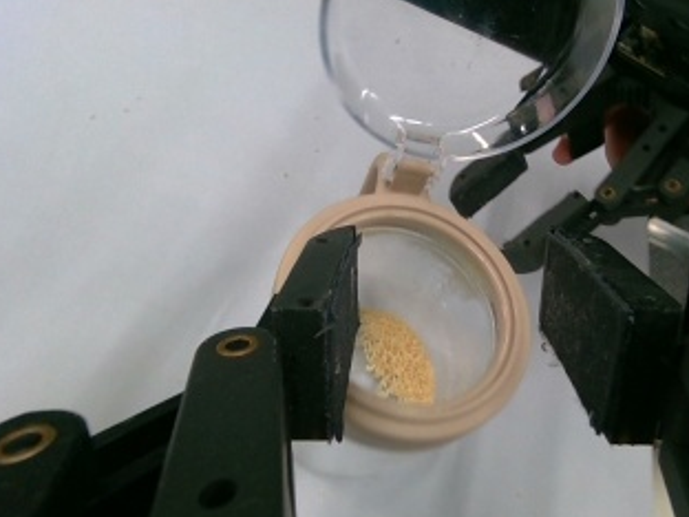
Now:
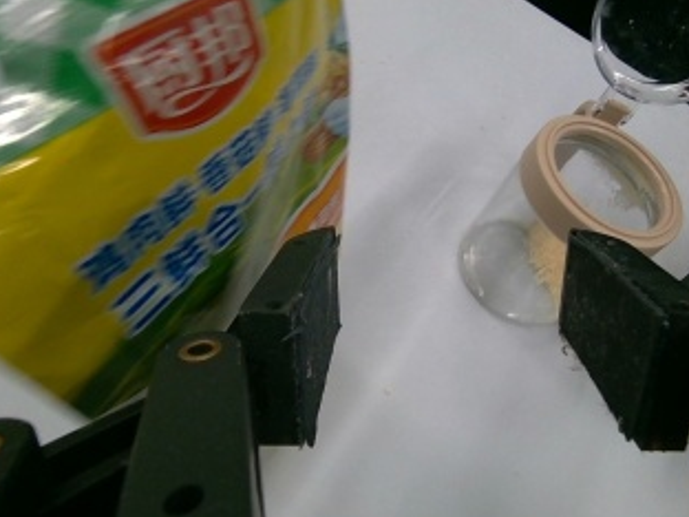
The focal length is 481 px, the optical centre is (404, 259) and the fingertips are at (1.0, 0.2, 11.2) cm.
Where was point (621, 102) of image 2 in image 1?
[415, 164]
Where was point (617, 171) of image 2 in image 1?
[437, 255]
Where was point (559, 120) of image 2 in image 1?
[336, 210]
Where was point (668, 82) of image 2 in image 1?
[470, 125]
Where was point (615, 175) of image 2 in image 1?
[440, 258]
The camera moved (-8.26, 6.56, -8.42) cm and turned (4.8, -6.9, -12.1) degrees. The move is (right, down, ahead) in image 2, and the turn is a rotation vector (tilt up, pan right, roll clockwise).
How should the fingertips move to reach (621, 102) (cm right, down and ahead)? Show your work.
Same point in image 1: (415, 164)
Lens distortion: small
Without the rotation = (415, 164) rotated by (-4.8, 6.9, 12.1) degrees = (488, 215)
Parallax in x = 488 − 621 = -133 px
Pixels from centre = 488 − 404 = 84 px
Depth = (focal length × move right − pixels from centre × move ahead) / parallax = (481 × (-8.26) − 84 × (-8.42)) / (-133) = (-3973.06 − (-707.28)) / (-133) = -3265.78 / (-133) = 24.6 cm
Right of the camera = (x − centre x) × depth / focal length = (621 − 404) × 24.6 / 481 = 11.1 cm
Down from the camera = (y − centre y) × depth / focal length = (102 − 259) × 24.6 / 481 = -8.0 cm
From the fingertips = (right, down, depth) − fingertips = (11.1, -8.0, 24.6) − (1.0, 0.2, 11.2) = (10.1, -8.2, 13.4) cm
Between the fingers? no
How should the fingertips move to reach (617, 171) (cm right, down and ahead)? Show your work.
Same point in image 1: (437, 255)
Lens distortion: small
Without the rotation = (437, 255) rotated by (-4.8, 6.9, 12.1) degrees = (492, 309)
Parallax in y = 309 − 171 = 138 px
Pixels from centre = 309 − 259 = 50 px
Depth = (focal length × move down − pixels from centre × move ahead) / parallax = (481 × 6.56 − 50 × (-8.42)) / 138 = (3155.36 − (-421)) / 138 = 3576.36 / 138 = 25.9 cm
Right of the camera = (x − centre x) × depth / focal length = (617 − 404) × 25.9 / 481 = 11.5 cm
Down from the camera = (y − centre y) × depth / focal length = (171 − 259) × 25.9 / 481 = -4.7 cm
From the fingertips = (right, down, depth) − fingertips = (11.5, -4.7, 25.9) − (1.0, 0.2, 11.2) = (10.5, -4.9, 14.7) cm
Between the fingers? no
